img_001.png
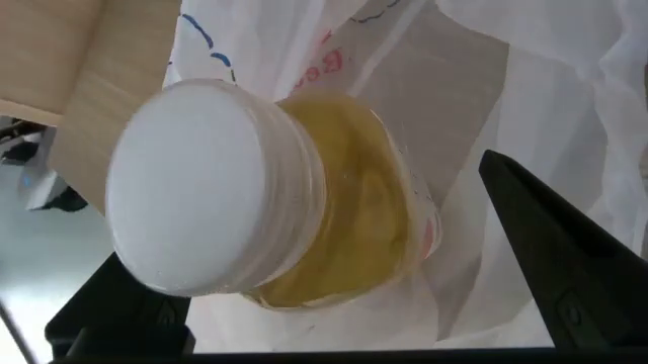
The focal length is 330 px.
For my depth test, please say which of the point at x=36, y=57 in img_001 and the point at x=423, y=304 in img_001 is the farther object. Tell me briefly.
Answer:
The point at x=36, y=57 in img_001 is further.
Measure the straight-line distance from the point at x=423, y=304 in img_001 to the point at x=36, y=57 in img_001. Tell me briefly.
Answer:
Straight line: 19.0 inches.
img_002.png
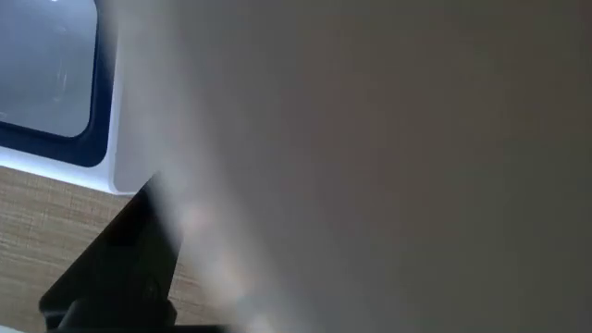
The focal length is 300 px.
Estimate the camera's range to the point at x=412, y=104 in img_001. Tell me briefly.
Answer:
Roughly 7.7 inches.
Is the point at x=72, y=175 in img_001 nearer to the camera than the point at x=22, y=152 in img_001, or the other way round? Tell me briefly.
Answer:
That's the point at x=72, y=175 in img_001.
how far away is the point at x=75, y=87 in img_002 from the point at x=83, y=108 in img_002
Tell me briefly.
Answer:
Approximately 0.3 inches.
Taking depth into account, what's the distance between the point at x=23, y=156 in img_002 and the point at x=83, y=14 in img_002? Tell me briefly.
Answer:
The distance is about 2.6 inches.
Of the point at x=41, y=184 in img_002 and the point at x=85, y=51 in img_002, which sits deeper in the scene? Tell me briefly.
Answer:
The point at x=41, y=184 in img_002 is further away.
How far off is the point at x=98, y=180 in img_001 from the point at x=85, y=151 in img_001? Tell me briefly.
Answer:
Around 1.8 inches, point to point.
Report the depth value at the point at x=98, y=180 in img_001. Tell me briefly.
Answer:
Approximately 13.2 inches.
